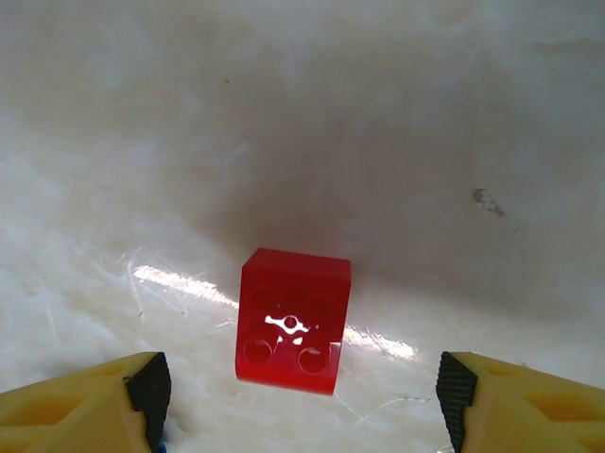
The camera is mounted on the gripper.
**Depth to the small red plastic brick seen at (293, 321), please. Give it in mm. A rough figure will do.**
about 108 mm

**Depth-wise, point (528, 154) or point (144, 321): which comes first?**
point (528, 154)

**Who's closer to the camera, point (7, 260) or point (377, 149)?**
point (377, 149)

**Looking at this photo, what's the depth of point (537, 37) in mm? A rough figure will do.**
about 102 mm

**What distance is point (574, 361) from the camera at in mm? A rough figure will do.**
about 121 mm

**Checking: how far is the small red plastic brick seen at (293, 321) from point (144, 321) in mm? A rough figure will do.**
about 62 mm

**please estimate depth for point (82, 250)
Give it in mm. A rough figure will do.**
about 132 mm

